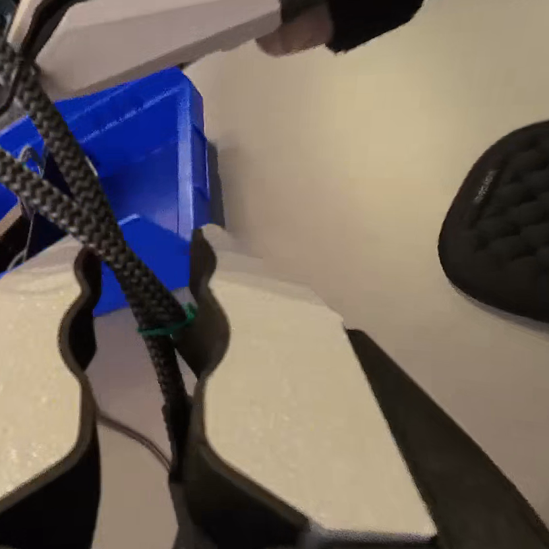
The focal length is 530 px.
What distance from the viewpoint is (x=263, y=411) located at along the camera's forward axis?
79mm

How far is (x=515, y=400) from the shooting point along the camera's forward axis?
0.31m

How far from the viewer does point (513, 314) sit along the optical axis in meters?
0.33

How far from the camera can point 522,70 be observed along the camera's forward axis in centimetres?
41.7

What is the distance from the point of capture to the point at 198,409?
7.7cm

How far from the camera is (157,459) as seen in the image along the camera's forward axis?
0.36m

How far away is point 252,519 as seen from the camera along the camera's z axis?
68mm

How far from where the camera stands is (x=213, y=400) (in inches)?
3.10

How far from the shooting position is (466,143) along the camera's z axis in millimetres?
403
